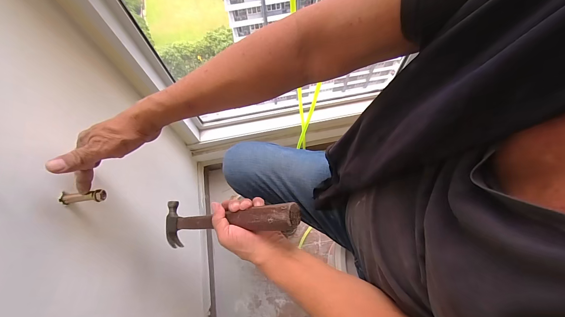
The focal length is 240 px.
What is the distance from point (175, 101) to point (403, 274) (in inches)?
13.89

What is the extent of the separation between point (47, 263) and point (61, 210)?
75 millimetres

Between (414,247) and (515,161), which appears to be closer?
(515,161)

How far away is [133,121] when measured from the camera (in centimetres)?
31.2

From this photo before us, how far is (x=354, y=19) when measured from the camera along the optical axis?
0.234 meters

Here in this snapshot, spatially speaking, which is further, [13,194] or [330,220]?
[330,220]

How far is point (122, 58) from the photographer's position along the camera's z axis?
1.720 feet

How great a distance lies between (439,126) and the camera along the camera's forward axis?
21.4 cm

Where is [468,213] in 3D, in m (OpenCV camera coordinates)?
(0.159, 0.047, 0.206)

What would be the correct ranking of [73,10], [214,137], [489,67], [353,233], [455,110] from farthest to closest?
[214,137], [73,10], [353,233], [455,110], [489,67]

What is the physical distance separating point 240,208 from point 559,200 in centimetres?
34.6

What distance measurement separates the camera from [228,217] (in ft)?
1.342

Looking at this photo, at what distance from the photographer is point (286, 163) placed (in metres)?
0.522

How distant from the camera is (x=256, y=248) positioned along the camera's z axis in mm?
373

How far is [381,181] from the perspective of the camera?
31.3cm

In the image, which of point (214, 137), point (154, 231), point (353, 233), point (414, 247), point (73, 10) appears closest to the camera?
point (414, 247)

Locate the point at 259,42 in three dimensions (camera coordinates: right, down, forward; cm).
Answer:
(-2.6, -13.4, 27.7)

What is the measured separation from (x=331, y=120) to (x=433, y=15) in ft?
2.302

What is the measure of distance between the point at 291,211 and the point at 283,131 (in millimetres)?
606

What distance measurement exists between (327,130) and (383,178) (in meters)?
0.654

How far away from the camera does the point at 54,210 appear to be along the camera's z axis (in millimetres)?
344

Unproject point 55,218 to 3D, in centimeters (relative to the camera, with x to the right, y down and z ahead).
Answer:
(-32.2, 8.6, 34.2)

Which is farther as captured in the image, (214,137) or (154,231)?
(214,137)
